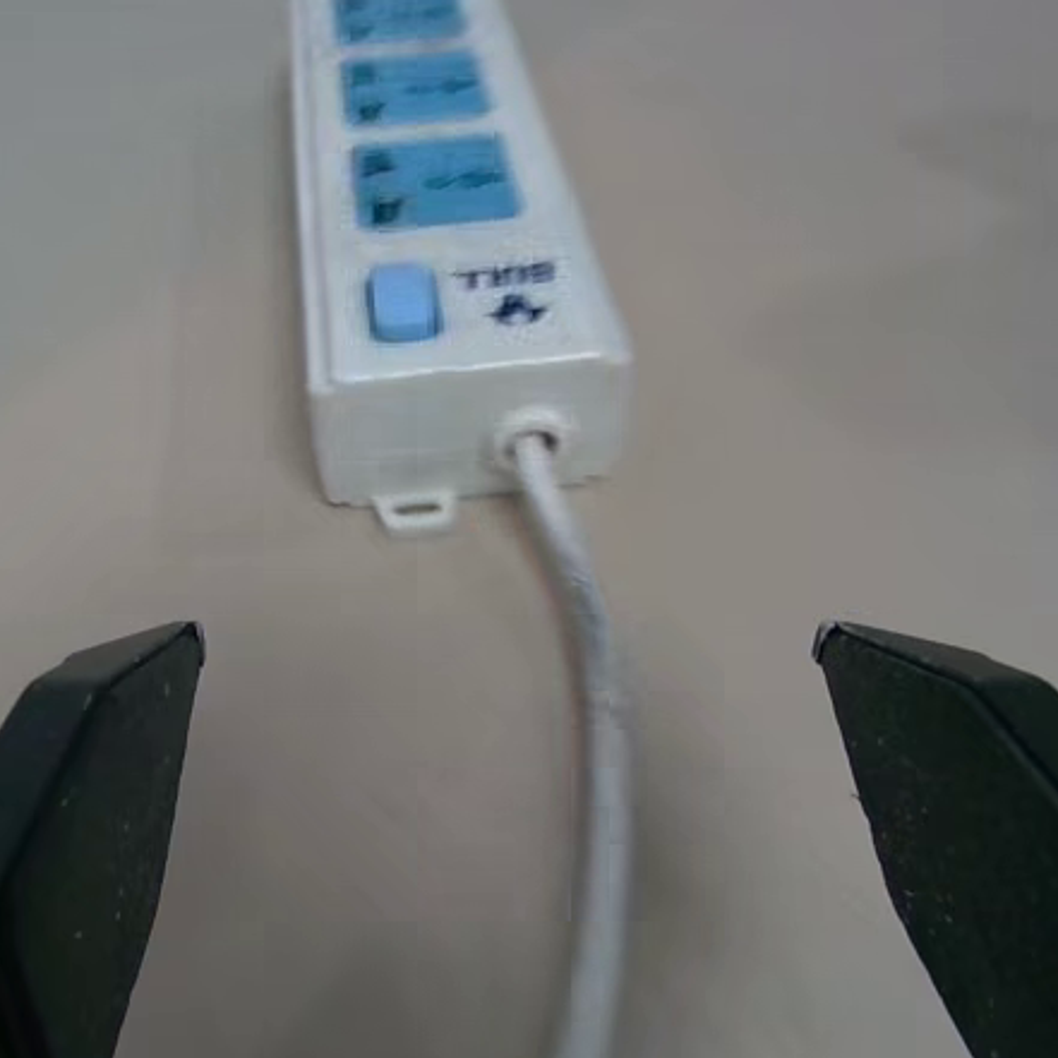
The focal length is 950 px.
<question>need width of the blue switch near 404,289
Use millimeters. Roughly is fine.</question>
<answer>Best guess: 12 mm.</answer>
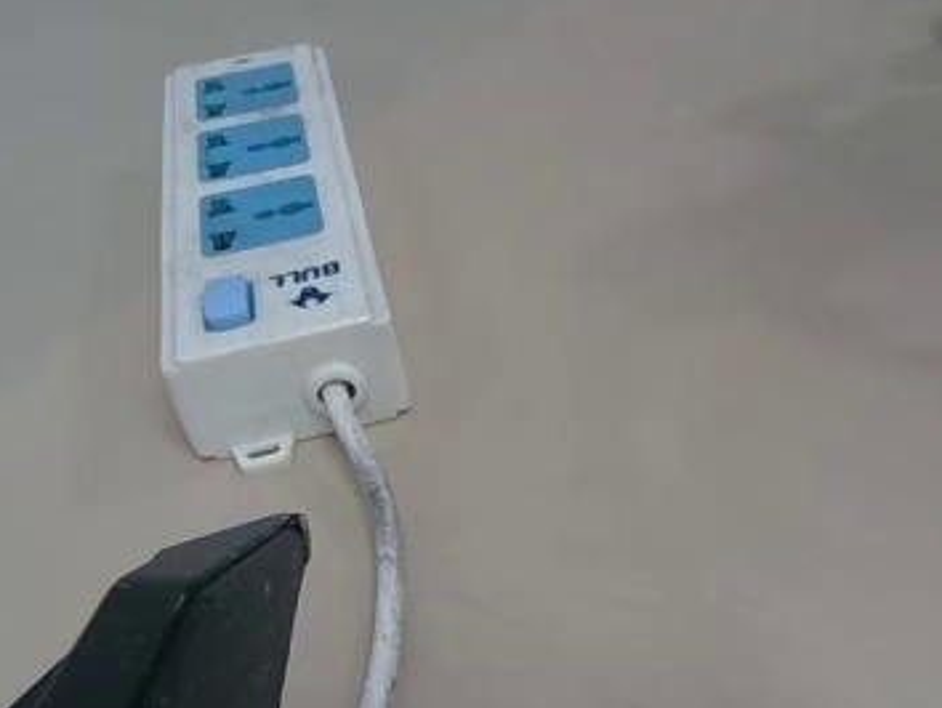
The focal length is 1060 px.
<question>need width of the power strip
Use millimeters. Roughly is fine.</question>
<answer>Best guess: 52 mm.</answer>
